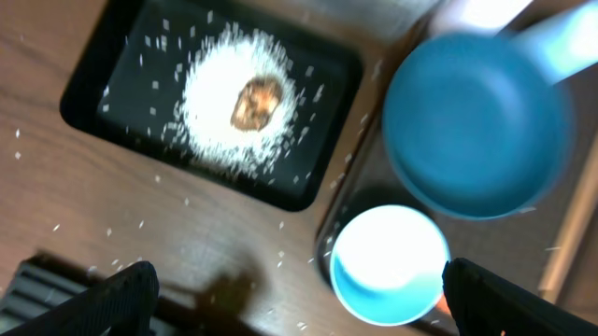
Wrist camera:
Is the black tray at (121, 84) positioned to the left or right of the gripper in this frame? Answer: Left
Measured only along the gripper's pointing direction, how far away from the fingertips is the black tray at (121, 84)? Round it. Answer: 11 inches
